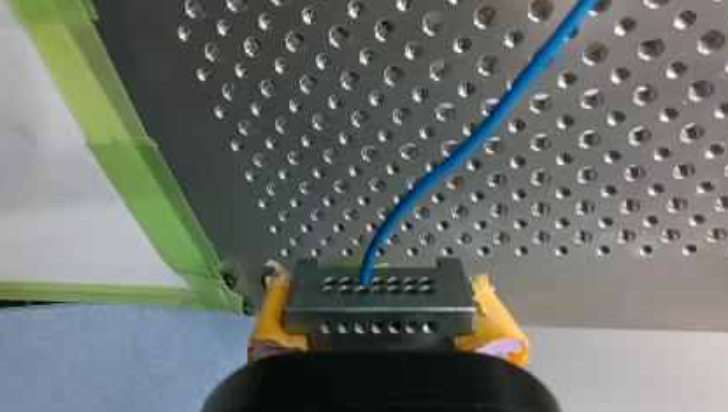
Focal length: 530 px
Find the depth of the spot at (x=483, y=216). About 281 mm.
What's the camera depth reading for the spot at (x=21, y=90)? About 288 mm.
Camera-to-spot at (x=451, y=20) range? About 214 mm.
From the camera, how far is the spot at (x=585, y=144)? About 240 mm.
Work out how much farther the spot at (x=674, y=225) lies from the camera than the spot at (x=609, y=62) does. About 46 mm.
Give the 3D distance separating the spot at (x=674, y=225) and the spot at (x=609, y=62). About 98 mm.
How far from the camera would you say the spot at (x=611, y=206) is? About 259 mm.
